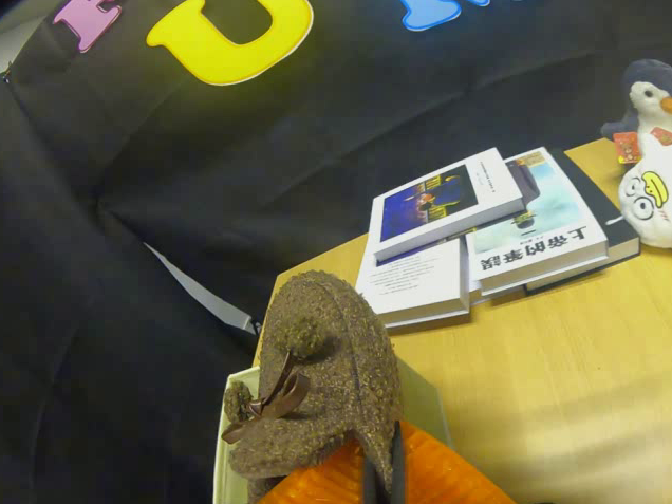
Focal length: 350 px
the spot at (351, 433) observed depth - 105 millimeters
the wooden table located at (597, 394) observed depth - 242 millimeters
the brown felted shoe located at (322, 384) observed depth - 127 millimeters
the spot at (274, 80) observed depth - 597 millimeters
the spot at (511, 271) observed depth - 351 millimeters
the spot at (605, 76) observed depth - 433 millimeters
